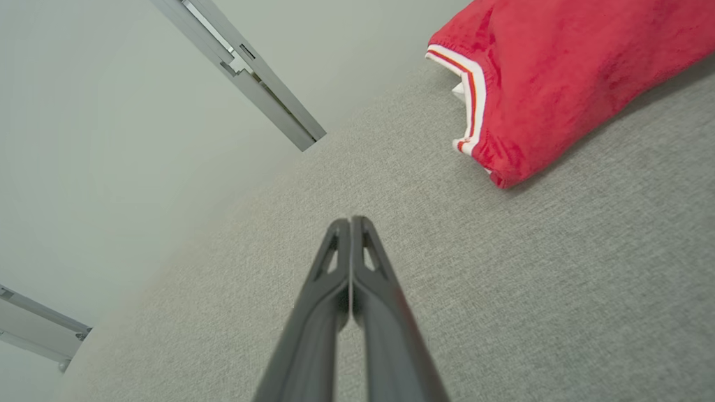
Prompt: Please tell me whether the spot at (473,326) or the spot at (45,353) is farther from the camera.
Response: The spot at (45,353).

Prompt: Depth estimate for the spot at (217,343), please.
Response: 11.5 inches.

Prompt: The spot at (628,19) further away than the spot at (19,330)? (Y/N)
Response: N.

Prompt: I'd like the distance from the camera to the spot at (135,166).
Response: 30.0 inches.

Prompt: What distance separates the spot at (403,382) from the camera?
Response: 2.3 inches.

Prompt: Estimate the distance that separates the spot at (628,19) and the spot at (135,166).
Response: 34.4 inches.

